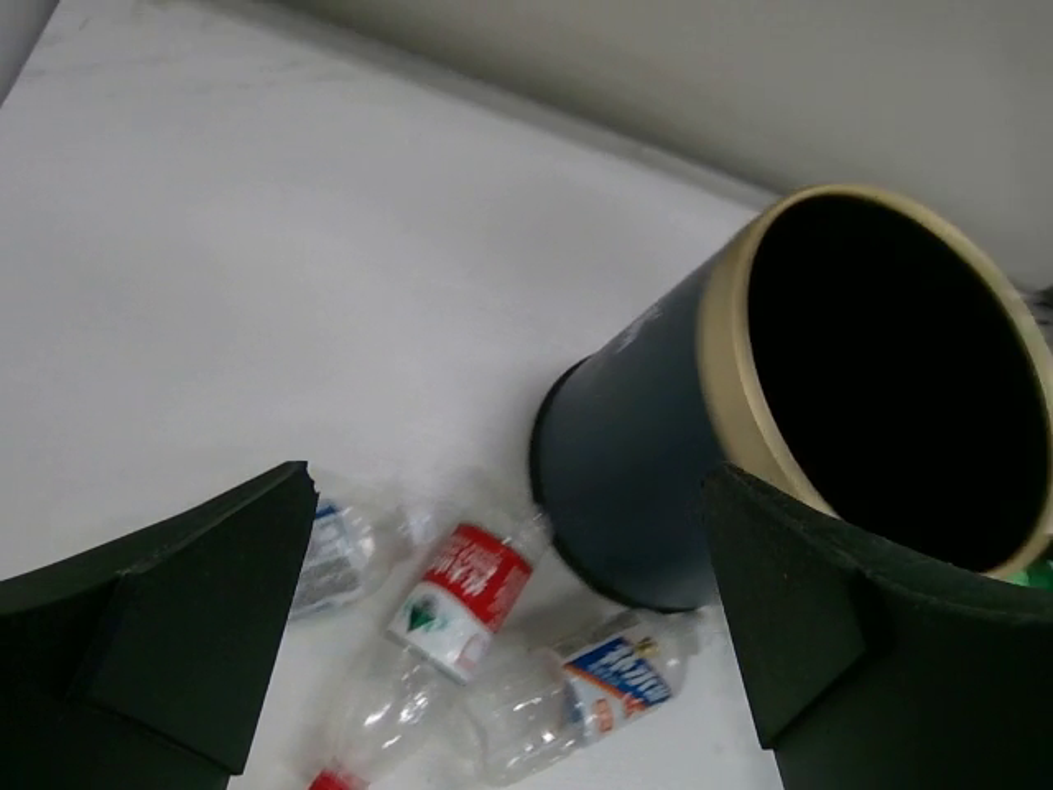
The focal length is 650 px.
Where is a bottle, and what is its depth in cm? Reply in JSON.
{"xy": [561, 698], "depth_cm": 42.7}
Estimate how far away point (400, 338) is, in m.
0.518
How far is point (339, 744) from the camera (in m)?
0.418
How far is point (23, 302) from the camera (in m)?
0.433
